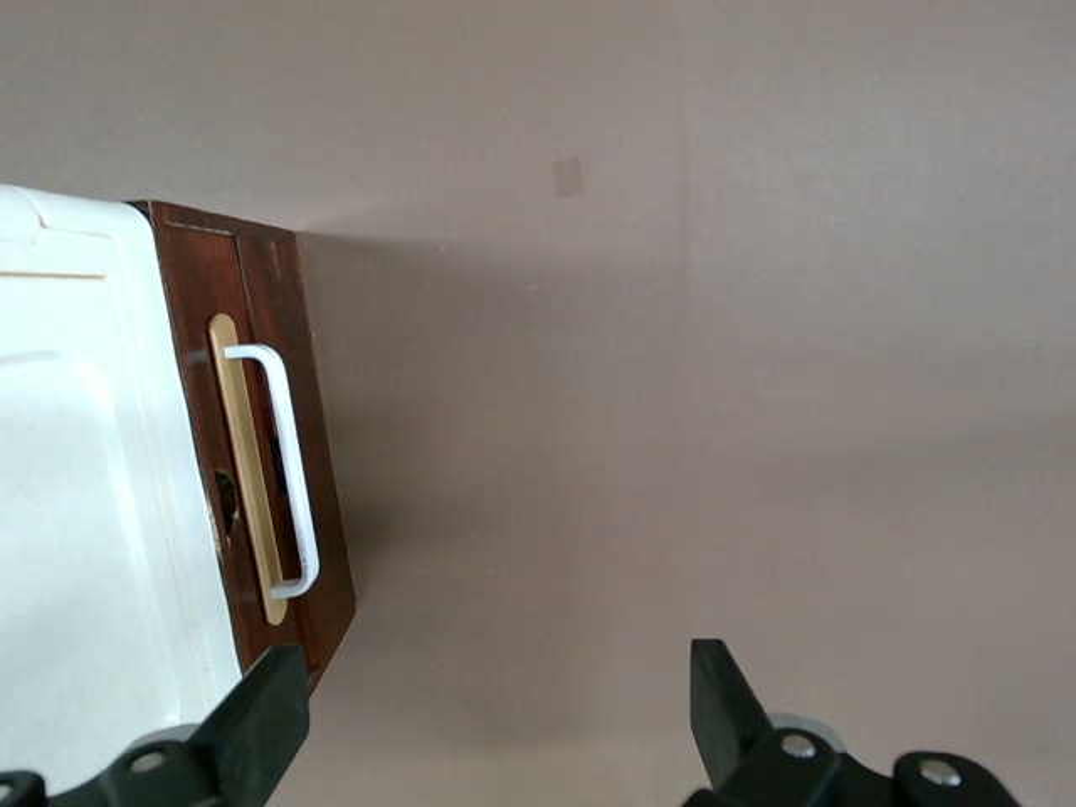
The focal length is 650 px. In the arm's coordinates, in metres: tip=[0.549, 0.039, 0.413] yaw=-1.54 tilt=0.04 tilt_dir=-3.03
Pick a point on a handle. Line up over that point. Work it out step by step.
Handle: at (263, 353)
Spot straight below the gripper: (524, 375)
Error right in the picture ≈ -0.161 m
Error up in the picture ≈ 0.040 m
Picture right, in the arm's axes = (cos(yaw), sin(yaw)) = (cos(-1.54), sin(-1.54)) = (0.031, -1.000)
Picture up, in the arm's axes = (-sin(yaw), cos(yaw)) = (1.000, 0.031)
Move = error right × picture right + error up × picture up = -0.161 × (0.031, -1.000) + 0.040 × (1.000, 0.031) = (0.035, 0.162) m
Goal = tip + move = (0.549, 0.039) + (0.035, 0.162) = (0.584, 0.201) m
Distance to move = √(0.035² + 0.162²) = 0.166 m
Lined up before moving (within 0.02 m)? 0.166 ≥ 0.02, so no
